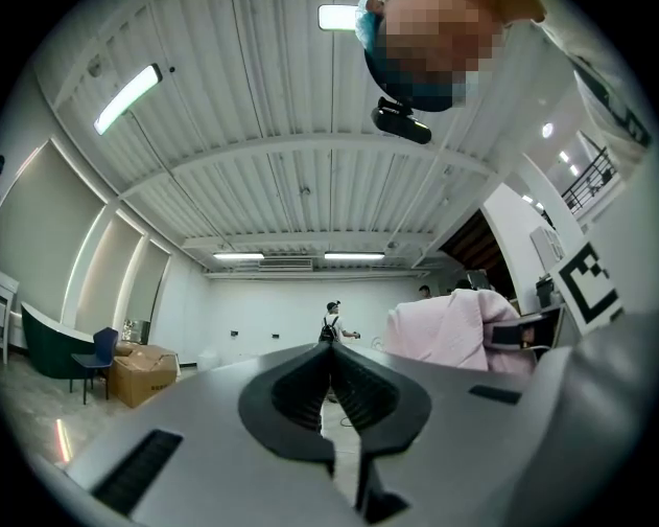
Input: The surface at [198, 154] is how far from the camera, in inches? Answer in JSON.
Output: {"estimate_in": 52.7}
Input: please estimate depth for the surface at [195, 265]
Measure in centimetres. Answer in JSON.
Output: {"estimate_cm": 370.5}
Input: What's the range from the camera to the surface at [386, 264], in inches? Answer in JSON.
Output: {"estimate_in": 170.6}
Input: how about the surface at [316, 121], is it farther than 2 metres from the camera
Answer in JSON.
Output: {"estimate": false}
